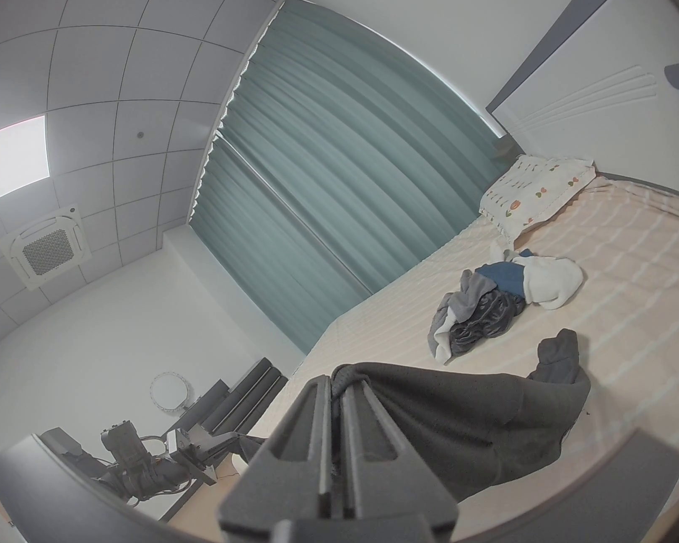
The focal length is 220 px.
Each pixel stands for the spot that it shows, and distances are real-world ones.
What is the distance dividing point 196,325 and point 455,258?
127.30 inches

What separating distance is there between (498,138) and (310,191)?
1.610 metres

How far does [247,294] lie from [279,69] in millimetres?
2856

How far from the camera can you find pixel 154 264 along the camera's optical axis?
269.8 cm

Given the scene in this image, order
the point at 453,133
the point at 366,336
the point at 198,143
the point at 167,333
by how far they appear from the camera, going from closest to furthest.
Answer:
the point at 366,336 → the point at 453,133 → the point at 198,143 → the point at 167,333

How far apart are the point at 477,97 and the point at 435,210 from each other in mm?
866

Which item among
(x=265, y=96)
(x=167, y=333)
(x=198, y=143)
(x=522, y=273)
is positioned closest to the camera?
(x=522, y=273)

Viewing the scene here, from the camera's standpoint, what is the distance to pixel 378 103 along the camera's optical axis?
139.2 centimetres

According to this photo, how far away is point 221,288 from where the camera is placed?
9.441 feet

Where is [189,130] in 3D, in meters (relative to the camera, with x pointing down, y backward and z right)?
(-1.518, -1.764, -1.605)

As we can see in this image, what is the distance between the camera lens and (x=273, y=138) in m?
1.848

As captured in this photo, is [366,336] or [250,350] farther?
[250,350]

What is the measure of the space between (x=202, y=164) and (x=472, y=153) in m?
2.964

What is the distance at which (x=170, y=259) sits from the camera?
9.398 ft

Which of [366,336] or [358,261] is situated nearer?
[366,336]

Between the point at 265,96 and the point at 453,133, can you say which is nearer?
the point at 453,133

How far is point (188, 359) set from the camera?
7.918 feet

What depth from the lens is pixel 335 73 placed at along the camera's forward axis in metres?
1.374

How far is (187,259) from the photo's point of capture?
2.746 meters

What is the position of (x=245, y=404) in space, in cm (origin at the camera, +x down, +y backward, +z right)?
(161.1, -225.4, -111.3)

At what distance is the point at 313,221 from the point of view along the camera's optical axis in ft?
6.875

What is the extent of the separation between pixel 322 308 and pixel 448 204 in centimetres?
176.1

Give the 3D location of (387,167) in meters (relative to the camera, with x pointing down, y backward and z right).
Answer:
(-0.821, -1.605, 0.384)
